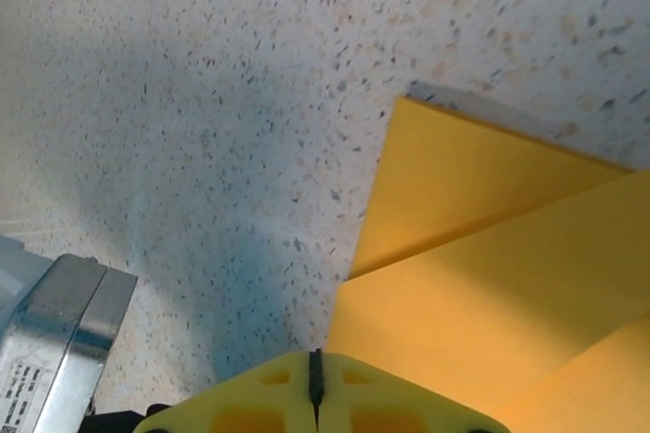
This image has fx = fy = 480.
The forward distance from the fingertips along the tool axis to the silver labelled block at [44, 362] is 16 mm.
To aim the arm at the paper at [491, 258], jog it 43 mm right and 8 mm up.
To center on the silver labelled block at [44, 362], the arm must translate left.
